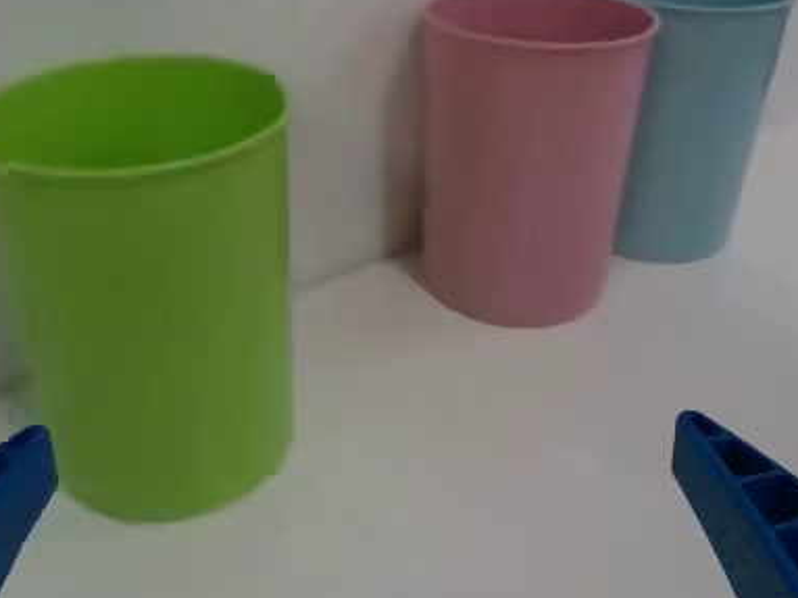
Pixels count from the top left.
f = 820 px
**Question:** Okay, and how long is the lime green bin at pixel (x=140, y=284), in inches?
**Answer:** Looks like 10.3 in.

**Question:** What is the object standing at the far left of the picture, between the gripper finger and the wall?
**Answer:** It is a lime green, open-topped cylindrical container.

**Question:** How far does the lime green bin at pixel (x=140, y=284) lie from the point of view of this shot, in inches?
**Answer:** About 14.8 in from the camera.

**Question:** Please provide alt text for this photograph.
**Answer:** Three open-topped containers in green, pink and light blue stand on a white surface beside a pale wall, with blue gripper fingers at the lower edges.

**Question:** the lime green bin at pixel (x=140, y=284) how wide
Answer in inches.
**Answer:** Maybe 5.6 in.

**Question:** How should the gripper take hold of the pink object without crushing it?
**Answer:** It should grip the wall gently near the rim, with one finger inside the opening and the other outside.

